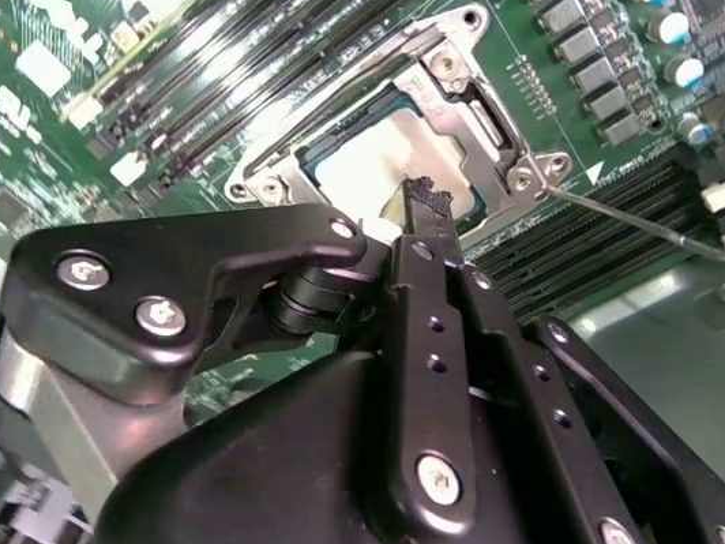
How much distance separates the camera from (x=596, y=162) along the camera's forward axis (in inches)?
6.92

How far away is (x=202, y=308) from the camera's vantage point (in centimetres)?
7.7

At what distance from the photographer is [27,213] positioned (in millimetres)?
197

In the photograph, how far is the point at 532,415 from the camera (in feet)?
0.273

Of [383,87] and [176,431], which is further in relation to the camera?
[383,87]

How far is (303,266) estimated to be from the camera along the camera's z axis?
104 millimetres

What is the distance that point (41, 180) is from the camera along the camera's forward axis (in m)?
0.189

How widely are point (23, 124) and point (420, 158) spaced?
0.131 metres

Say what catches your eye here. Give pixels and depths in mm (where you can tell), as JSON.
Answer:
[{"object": "cpu cover", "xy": [474, 97], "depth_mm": 165}, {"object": "thin metal locking lever", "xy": [645, 228]}]

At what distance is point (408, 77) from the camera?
0.156 m

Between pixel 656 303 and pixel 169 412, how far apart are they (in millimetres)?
187

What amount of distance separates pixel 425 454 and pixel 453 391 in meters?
0.015

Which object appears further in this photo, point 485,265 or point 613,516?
point 485,265

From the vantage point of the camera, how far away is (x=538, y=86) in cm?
16.2

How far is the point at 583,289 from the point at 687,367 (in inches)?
1.73

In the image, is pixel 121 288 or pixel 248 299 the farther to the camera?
pixel 248 299

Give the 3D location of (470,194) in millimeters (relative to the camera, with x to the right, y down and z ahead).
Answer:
(36, -26, 176)

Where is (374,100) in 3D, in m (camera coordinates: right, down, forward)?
(0.004, -0.053, 0.164)
